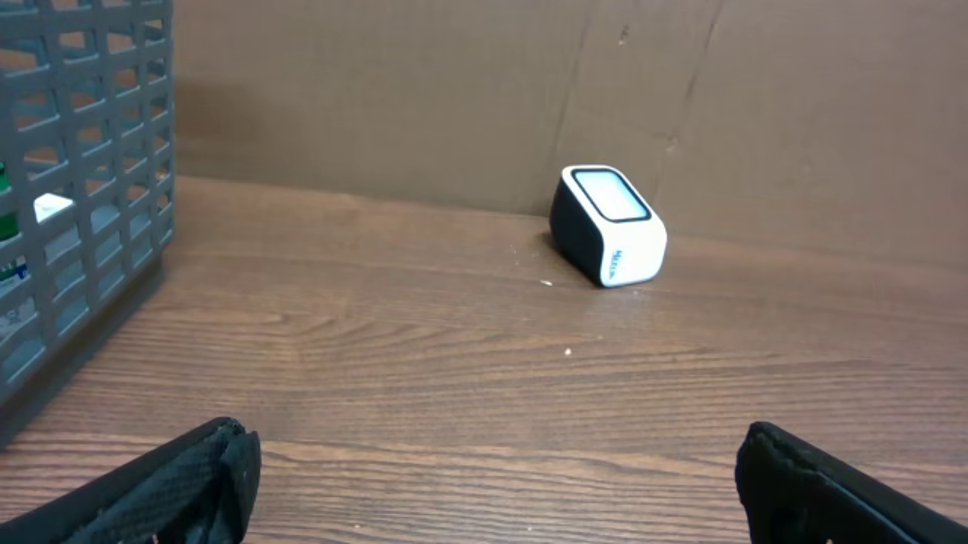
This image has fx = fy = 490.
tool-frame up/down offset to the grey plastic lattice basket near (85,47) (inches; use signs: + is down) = -2.6
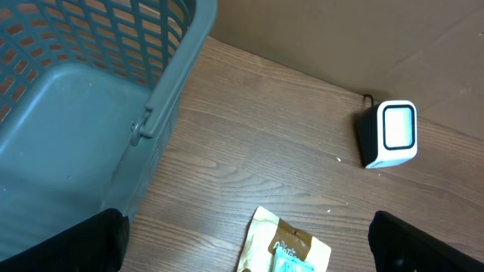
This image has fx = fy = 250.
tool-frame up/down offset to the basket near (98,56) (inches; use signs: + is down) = -0.7
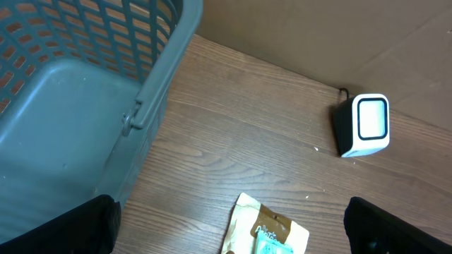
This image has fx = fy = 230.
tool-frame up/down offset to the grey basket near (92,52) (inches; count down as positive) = -0.7
